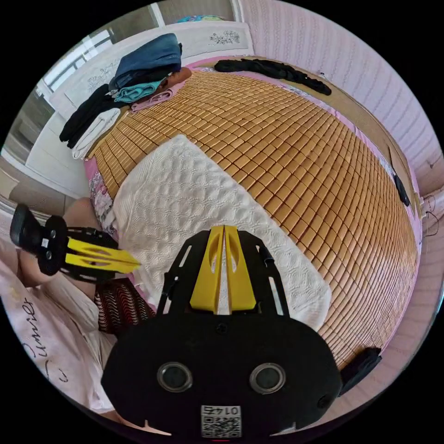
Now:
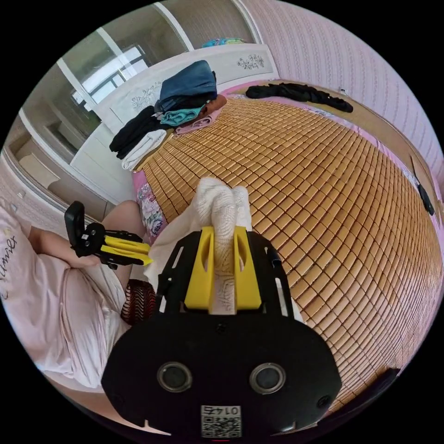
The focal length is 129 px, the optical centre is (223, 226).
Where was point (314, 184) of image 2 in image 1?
[286, 167]
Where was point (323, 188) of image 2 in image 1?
[297, 172]
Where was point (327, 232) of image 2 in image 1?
[300, 222]
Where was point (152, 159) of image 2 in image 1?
[104, 143]
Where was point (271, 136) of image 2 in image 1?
[240, 111]
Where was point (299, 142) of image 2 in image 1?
[270, 119]
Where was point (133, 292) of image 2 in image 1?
[104, 298]
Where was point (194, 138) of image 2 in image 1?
[151, 114]
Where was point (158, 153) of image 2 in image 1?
[111, 135]
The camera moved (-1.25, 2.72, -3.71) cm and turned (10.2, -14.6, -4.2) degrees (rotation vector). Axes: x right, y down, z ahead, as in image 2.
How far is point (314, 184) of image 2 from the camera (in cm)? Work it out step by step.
Match in image 1: (286, 167)
Lens distortion: too large to triangulate
Estimated depth ≈ 25.7 cm
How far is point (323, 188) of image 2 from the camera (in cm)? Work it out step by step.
Match in image 1: (297, 172)
Lens distortion: too large to triangulate
Estimated depth ≈ 24.7 cm
